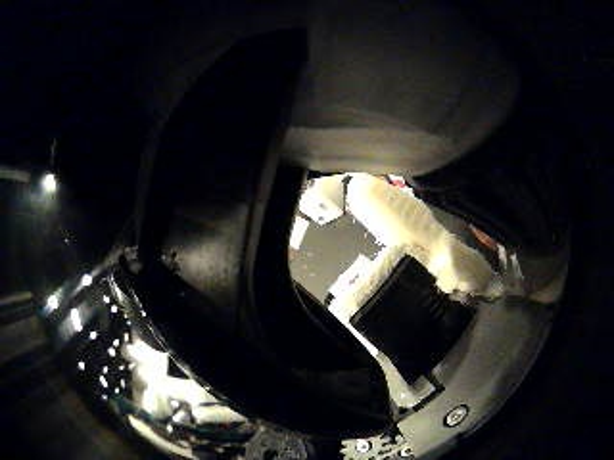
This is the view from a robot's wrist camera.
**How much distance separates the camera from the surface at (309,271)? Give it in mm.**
approximately 692 millimetres

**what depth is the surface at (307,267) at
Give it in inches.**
approximately 28.3 inches

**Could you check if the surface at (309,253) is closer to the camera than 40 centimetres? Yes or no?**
no

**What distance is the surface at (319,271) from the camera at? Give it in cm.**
approximately 64.0 centimetres

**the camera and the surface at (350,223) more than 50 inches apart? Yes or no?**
no

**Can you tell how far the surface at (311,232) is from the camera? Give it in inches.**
approximately 34.0 inches

